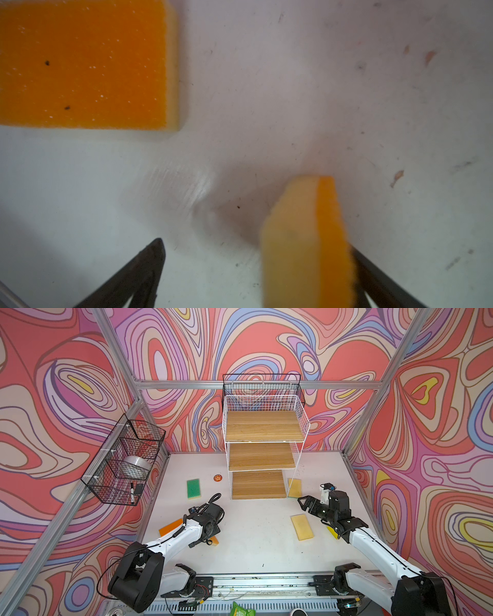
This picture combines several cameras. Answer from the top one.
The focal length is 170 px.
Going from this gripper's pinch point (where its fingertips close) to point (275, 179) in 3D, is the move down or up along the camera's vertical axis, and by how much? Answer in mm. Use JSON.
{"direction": "up", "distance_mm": 34}

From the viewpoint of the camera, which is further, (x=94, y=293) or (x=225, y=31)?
(x=225, y=31)

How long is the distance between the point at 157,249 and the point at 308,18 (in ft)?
0.47

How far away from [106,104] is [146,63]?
3.3cm

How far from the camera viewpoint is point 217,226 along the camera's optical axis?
11.5cm

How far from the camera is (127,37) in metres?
0.10

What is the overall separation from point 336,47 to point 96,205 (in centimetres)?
18.2

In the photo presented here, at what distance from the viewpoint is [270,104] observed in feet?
0.34

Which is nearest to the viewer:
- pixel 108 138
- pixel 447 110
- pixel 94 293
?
pixel 94 293

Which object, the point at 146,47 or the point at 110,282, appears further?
the point at 146,47

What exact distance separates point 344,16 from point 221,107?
0.274 feet

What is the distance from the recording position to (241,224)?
11.3cm

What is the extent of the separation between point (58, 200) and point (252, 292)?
0.495ft

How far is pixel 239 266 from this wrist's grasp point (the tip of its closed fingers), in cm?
3.0

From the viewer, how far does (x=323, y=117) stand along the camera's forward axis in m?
0.10

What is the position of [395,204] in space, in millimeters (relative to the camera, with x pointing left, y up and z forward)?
(-86, -29, 100)

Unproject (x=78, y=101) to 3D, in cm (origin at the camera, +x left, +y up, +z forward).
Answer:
(10.0, 2.7, 10.1)

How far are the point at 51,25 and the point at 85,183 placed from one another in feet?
0.30

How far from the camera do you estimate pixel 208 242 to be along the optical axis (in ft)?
0.38

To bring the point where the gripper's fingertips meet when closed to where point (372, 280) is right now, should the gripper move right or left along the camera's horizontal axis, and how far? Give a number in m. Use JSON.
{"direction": "right", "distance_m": 0.048}

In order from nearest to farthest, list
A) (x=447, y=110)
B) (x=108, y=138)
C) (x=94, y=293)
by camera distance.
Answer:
1. (x=94, y=293)
2. (x=447, y=110)
3. (x=108, y=138)

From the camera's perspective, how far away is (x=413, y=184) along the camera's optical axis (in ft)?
0.32

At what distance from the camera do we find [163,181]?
115mm

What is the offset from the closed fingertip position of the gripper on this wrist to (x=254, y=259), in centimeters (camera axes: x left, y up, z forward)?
(-0.5, -1.6, 1.9)

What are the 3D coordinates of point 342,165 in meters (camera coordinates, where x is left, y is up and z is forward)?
(-0.055, -0.008, 0.102)

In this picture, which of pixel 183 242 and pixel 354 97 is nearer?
pixel 354 97

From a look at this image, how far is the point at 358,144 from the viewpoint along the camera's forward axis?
10.0 cm
